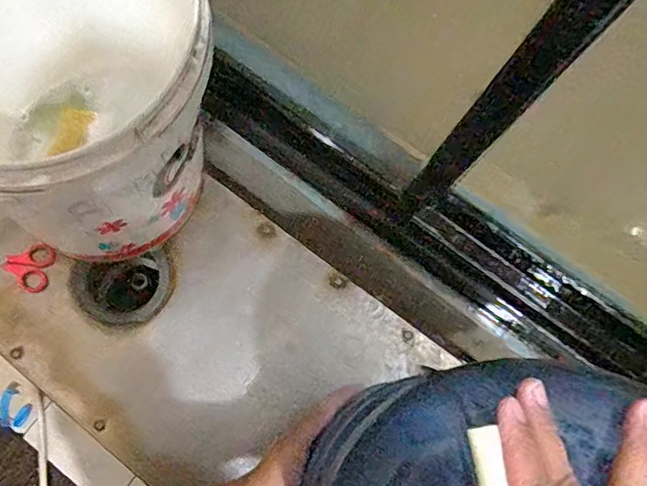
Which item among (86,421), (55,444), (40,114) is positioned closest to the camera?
(86,421)

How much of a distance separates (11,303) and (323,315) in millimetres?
414

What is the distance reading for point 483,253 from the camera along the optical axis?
72.2 centimetres

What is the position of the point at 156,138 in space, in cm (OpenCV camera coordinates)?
(-14.5, -9.0, 44.3)

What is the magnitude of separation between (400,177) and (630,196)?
1.234 ft

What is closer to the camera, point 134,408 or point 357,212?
point 134,408

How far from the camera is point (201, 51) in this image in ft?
1.519

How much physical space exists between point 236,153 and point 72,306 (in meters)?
0.302

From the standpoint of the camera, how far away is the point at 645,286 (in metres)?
0.836

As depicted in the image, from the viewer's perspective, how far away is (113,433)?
61.4 centimetres

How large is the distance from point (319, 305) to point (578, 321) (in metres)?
0.311

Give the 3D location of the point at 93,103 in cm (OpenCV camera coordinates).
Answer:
(-31.7, -19.1, 69.6)

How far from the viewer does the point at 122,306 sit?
0.668 m

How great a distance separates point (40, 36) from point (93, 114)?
11.4 cm

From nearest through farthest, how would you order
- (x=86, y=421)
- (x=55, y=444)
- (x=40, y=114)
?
1. (x=86, y=421)
2. (x=40, y=114)
3. (x=55, y=444)

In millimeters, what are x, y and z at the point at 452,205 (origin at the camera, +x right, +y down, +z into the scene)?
(156, -45, 711)

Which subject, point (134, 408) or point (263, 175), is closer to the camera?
point (134, 408)

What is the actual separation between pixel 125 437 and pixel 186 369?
0.112m

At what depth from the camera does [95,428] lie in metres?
0.612

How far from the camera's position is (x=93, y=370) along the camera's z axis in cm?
63.4

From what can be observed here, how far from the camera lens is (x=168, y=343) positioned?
65.8 cm

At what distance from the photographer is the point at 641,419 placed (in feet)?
0.975

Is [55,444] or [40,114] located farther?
[55,444]
